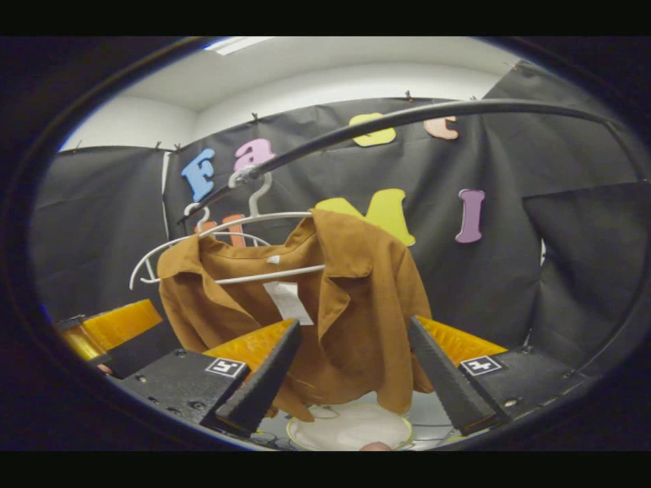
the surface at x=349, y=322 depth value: 311 millimetres
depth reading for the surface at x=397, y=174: 743 millimetres
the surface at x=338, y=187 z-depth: 808 millimetres
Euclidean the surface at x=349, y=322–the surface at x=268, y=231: 697 millimetres
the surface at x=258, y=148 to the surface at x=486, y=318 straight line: 1438 millimetres
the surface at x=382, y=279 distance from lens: 290 millimetres
